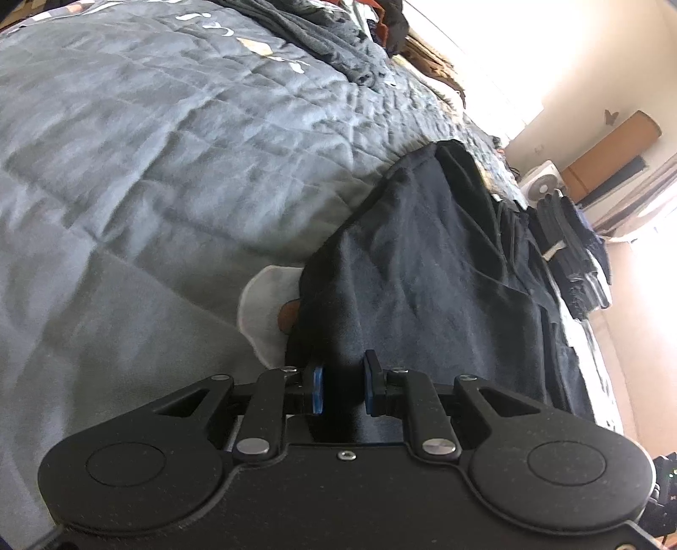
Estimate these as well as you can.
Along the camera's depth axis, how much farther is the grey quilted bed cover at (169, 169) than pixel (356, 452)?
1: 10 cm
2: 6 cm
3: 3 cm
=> 1
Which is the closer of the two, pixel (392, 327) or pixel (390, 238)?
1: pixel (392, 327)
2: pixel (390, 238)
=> 1
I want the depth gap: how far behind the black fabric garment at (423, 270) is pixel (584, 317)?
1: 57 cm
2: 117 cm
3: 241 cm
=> 1
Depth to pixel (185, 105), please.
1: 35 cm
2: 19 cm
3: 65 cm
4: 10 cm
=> 2
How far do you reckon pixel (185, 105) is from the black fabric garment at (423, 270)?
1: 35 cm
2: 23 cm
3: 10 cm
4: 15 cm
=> 2
